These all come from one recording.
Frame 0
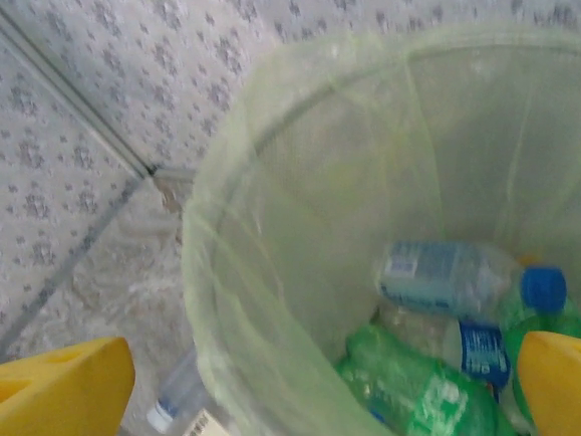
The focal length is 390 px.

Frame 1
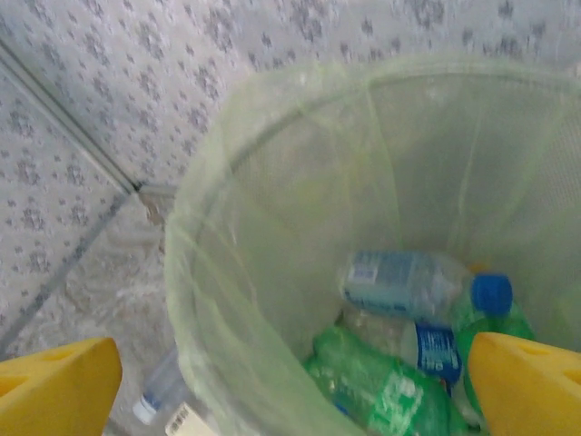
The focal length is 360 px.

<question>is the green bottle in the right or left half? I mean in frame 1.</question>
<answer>right</answer>
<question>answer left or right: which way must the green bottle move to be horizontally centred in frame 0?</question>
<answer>left</answer>
